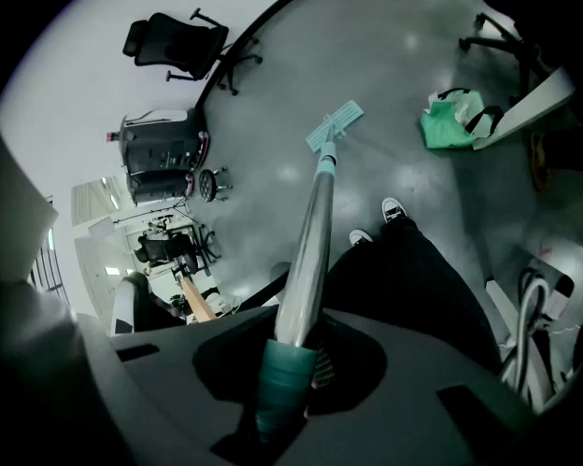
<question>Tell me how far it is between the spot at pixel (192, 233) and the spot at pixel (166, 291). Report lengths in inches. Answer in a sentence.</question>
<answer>The distance separating the spot at pixel (192, 233) and the spot at pixel (166, 291) is roughly 75.9 in.</answer>
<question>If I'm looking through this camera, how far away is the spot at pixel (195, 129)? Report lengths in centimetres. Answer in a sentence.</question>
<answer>Relative to the camera, the spot at pixel (195, 129) sits at a depth of 134.8 cm.</answer>
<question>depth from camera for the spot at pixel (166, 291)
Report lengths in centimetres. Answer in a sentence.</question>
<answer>In camera coordinates, the spot at pixel (166, 291) has a depth of 278.5 cm.</answer>
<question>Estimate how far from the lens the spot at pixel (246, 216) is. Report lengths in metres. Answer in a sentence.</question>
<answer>The distance between the lens and the spot at pixel (246, 216) is 1.373 m.</answer>
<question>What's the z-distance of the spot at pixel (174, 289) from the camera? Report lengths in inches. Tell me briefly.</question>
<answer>The depth of the spot at pixel (174, 289) is 115.5 in.</answer>
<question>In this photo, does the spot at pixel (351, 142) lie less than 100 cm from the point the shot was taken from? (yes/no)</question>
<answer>yes</answer>
